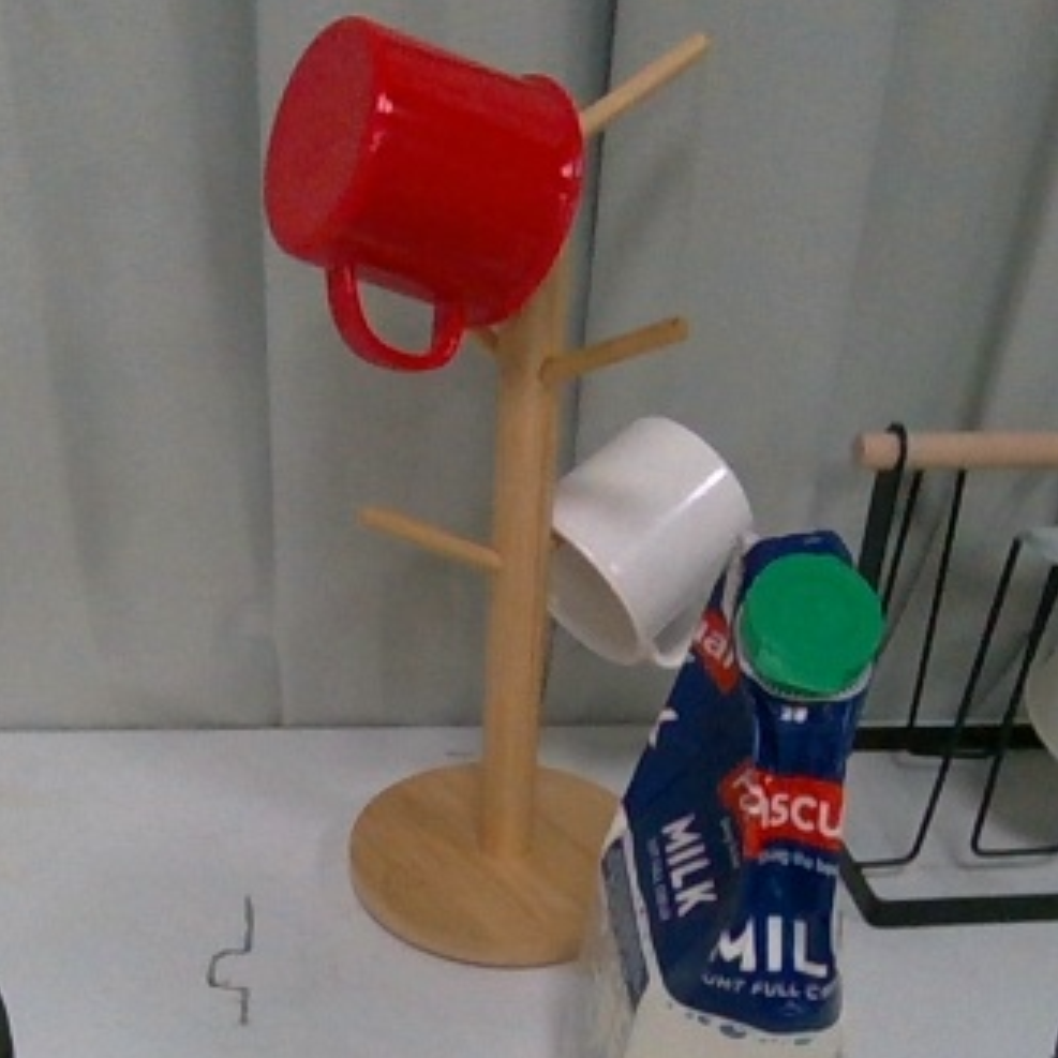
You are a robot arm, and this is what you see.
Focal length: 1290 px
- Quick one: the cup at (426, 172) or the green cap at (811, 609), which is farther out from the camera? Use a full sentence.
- Seen from the camera, of the green cap at (811, 609) and the cup at (426, 172) the further one is the cup.
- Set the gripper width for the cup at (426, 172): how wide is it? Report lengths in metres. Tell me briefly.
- The width of the cup at (426, 172) is 0.087 m.
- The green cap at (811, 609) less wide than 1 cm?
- no
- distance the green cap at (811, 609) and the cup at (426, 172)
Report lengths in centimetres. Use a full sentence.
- Measured in 3D, the distance from the green cap at (811, 609) to the cup at (426, 172) is 15.8 cm.
